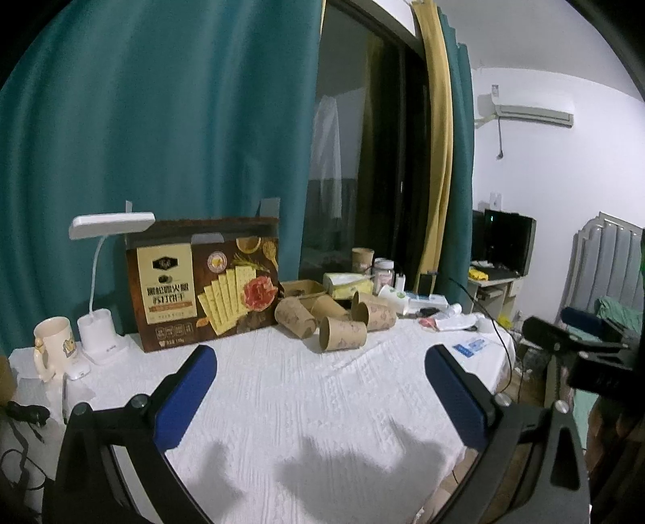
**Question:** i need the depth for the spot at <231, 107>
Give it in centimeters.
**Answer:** 48.5 centimeters

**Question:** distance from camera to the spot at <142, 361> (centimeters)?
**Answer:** 37.1 centimeters

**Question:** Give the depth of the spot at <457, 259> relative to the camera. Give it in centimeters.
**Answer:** 109.6 centimeters

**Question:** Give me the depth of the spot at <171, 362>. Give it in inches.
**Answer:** 15.5 inches

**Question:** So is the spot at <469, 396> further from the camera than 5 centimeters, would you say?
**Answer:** yes

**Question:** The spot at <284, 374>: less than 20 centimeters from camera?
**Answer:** no

